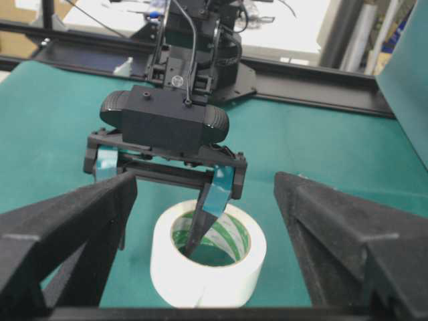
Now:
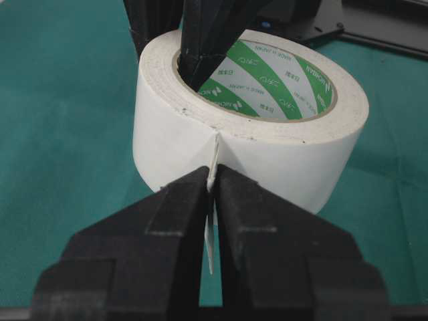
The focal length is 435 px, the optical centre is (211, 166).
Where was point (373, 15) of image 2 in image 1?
[279, 80]
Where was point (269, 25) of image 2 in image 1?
[200, 90]
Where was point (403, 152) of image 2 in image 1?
[301, 168]
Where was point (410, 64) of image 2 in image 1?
[307, 112]
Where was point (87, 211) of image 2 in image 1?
hidden
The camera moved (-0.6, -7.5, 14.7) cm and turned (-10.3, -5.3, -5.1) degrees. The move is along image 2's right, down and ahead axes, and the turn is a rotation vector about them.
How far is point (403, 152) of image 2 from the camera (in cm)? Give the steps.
In image 1: (301, 168)
Lens distortion: small
Without the rotation = (301, 168) rotated by (10.3, 5.3, 5.1) degrees = (349, 98)
Parallax in x = 349 - 403 = -54 px
Pixels from centre = 349 - 211 = 138 px
Depth = (focal length * move right - pixels from centre * move ahead) / parallax = (435 * (-0.6) - 138 * 14.7) / (-54) = (-261 - 2028.6) / (-54) = -2289.6 / (-54) = 42.4 cm
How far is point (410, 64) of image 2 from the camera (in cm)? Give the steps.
In image 1: (307, 112)
Lens distortion: small
Without the rotation = (307, 112) rotated by (10.3, 5.3, 5.1) degrees = (363, 39)
Parallax in x = 363 - 410 = -47 px
Pixels from centre = 363 - 211 = 152 px
Depth = (focal length * move right - pixels from centre * move ahead) / parallax = (435 * (-0.6) - 152 * 14.7) / (-47) = (-261 - 2234.4) / (-47) = -2495.4 / (-47) = 53.1 cm
